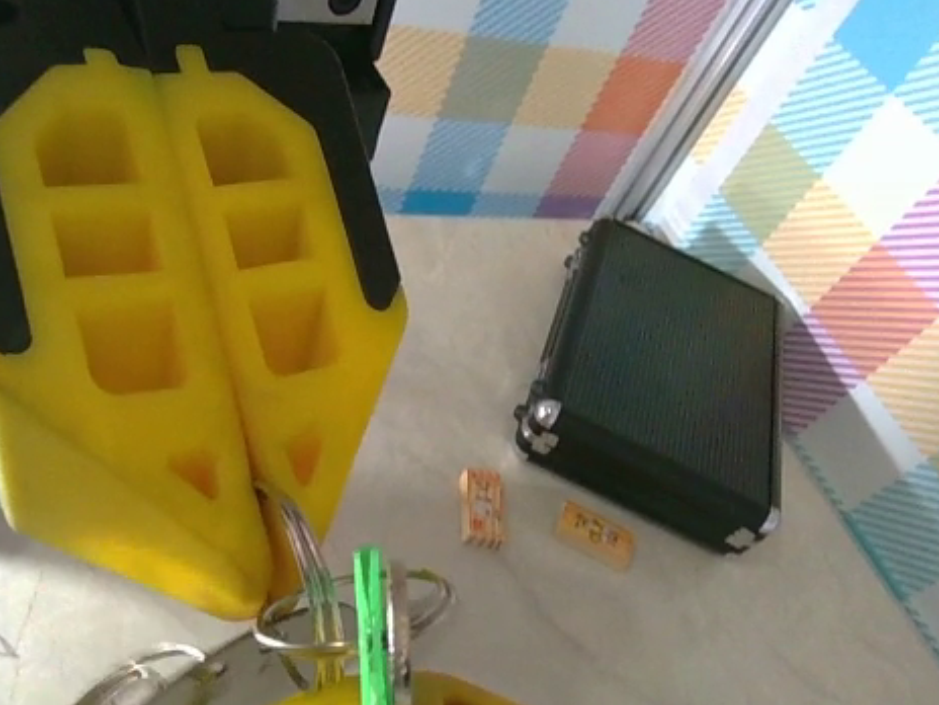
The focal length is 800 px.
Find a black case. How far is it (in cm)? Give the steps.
Location: (660, 392)
Endpoints: (552, 328), (780, 441)
Size in pixels = √((780 - 552)² + (441 - 328)²) = 254 px
Physical size ≈ 20.9 cm
Depth = focal length · physical size / size in pixels = 800 · 20.9 / 254 = 65.8 cm
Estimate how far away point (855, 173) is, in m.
0.711
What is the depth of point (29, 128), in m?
0.085
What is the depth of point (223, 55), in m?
0.098
